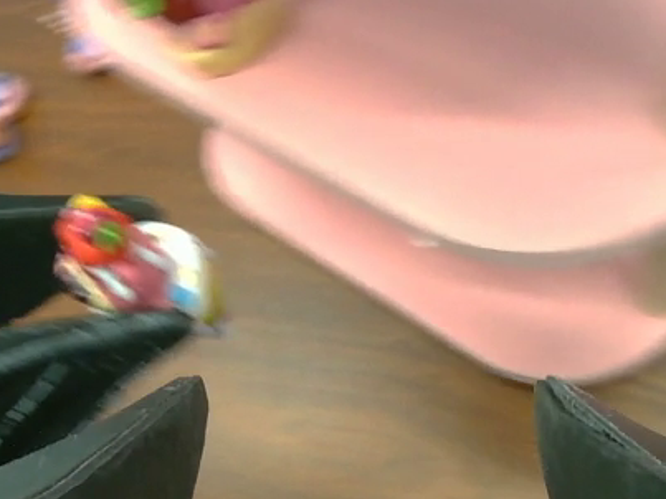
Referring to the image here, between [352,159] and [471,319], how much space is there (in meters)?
0.169

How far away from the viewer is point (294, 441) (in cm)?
43.5

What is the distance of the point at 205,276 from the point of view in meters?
0.206

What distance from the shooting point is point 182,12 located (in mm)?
302

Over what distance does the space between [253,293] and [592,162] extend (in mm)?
310

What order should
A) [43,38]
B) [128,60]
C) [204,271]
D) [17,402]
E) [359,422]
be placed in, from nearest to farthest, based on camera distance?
[17,402] → [204,271] → [128,60] → [359,422] → [43,38]

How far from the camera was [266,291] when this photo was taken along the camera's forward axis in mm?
498

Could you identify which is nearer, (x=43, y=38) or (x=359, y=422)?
(x=359, y=422)

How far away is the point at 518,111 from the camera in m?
0.265

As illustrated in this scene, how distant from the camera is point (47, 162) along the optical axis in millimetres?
650

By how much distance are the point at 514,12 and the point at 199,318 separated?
19.5cm

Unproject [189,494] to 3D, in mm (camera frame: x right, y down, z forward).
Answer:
(-31, 53, 137)

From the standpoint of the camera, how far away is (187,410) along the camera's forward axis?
0.136 m

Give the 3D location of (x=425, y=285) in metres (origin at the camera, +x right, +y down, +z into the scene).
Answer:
(0.061, 0.024, 0.428)

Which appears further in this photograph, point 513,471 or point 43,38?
point 43,38

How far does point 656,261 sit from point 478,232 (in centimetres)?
12.6

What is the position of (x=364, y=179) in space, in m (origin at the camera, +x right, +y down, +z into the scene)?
(0.013, -0.029, 0.275)

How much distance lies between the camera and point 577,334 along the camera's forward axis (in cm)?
37.8

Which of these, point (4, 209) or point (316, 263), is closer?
point (4, 209)

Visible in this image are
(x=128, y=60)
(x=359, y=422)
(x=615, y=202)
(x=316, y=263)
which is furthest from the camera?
(x=316, y=263)

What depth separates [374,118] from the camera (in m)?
0.288

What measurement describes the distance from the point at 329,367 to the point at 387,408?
53 millimetres

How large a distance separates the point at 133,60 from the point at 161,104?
0.930 feet
